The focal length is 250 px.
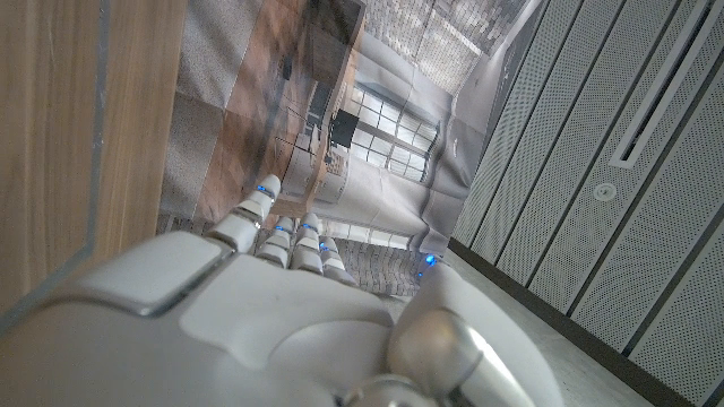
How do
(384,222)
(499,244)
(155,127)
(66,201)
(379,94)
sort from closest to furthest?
(66,201), (155,127), (379,94), (384,222), (499,244)

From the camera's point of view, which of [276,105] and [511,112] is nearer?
[276,105]

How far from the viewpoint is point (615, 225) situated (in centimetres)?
104.6

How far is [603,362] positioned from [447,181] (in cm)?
97.5

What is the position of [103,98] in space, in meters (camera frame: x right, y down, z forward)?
(-0.259, -0.105, 0.256)

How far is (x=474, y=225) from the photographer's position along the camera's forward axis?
164.1 centimetres

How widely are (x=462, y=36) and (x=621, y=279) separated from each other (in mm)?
1090

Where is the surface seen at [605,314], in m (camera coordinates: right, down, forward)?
(1.016, 0.398, 1.025)

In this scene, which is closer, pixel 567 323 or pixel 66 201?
pixel 66 201

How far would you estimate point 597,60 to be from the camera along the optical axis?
1215 mm

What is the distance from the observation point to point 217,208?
1.855ft

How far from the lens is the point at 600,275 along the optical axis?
1.061 metres

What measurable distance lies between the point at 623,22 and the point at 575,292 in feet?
3.854

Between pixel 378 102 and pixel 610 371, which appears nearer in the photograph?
pixel 378 102

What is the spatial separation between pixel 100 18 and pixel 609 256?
5.127 ft

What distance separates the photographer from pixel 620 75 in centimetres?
113.1

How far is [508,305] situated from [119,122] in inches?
58.34

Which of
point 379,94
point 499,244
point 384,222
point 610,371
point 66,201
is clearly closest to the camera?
point 66,201

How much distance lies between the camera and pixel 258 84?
0.520 meters

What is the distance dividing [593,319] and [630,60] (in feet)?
3.490

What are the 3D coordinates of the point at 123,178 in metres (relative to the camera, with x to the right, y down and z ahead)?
(-0.313, -0.039, 0.337)

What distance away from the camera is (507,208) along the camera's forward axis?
1.468m

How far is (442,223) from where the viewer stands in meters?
0.845
